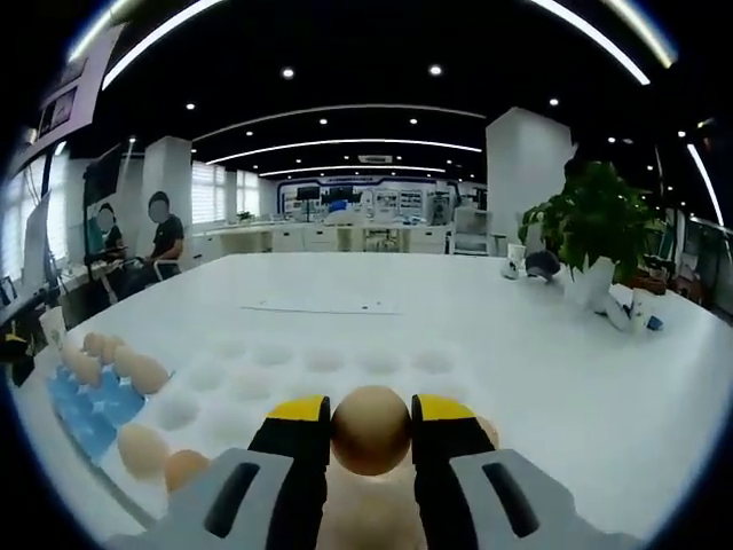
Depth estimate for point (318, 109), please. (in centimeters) It's roughly 324.0 cm from the lens.
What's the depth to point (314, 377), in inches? It's roughly 7.7 in from the lens.
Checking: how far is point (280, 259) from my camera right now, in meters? Roughly 0.872 m.
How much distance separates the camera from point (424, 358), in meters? 0.230 m, roughly.
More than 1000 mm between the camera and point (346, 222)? yep
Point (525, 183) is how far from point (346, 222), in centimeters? approx 239.3 cm
